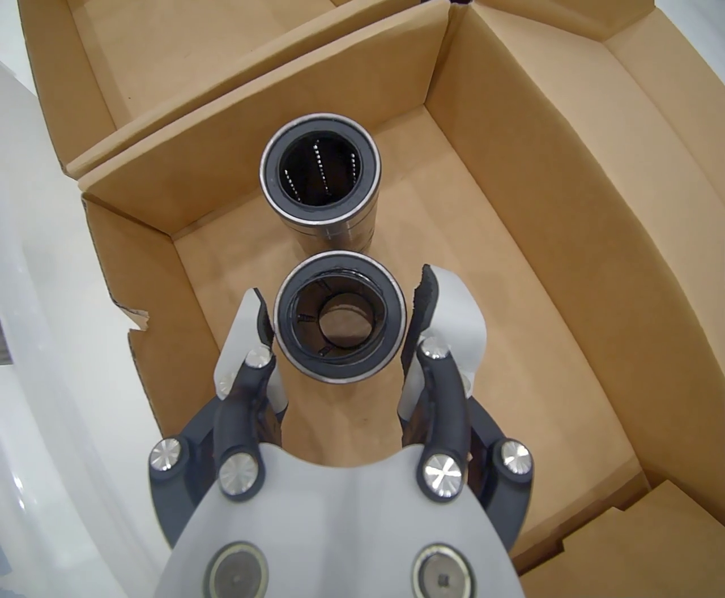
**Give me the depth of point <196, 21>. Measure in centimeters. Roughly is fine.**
21 centimeters.

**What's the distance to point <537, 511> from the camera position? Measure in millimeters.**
152 millimeters.

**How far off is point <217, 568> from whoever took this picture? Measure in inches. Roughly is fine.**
2 inches.

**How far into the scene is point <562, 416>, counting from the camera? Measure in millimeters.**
158 millimeters.

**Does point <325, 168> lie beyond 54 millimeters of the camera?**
Yes.

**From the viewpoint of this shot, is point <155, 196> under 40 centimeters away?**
Yes.

